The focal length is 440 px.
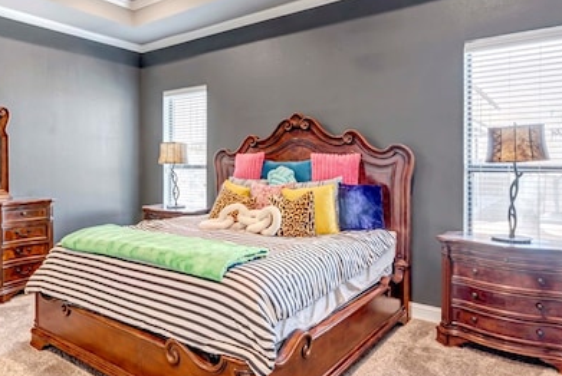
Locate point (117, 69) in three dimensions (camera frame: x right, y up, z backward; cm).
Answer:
(-209, 151, -531)

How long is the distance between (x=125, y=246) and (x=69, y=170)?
2880 millimetres

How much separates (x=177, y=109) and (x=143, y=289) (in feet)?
11.5

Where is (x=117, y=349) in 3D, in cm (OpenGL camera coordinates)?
(-92, -90, -236)

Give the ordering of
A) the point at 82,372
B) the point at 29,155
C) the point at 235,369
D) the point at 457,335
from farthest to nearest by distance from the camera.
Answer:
the point at 29,155 → the point at 457,335 → the point at 82,372 → the point at 235,369

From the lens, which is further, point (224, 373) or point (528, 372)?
point (528, 372)

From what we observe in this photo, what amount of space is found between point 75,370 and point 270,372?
1403 mm

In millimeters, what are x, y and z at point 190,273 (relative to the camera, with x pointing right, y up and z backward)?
(-453, -420, -2126)

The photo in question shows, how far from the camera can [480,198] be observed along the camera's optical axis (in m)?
3.54

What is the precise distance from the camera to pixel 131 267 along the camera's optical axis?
2.35 meters

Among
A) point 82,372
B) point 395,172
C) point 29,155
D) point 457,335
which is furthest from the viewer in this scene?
point 29,155

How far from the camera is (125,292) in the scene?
2.31 metres

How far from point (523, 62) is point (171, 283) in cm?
290

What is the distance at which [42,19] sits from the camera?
173 inches

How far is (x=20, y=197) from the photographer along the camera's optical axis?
433 centimetres

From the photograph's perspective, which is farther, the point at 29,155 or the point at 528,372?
the point at 29,155

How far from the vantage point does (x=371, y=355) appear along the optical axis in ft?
9.74

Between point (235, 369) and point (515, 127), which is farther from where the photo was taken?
point (515, 127)

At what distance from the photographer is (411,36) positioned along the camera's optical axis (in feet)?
12.2

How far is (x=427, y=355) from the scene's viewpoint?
3.01 metres

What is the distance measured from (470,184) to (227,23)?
2951 mm

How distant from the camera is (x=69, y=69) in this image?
476 centimetres

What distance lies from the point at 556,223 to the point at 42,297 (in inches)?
139
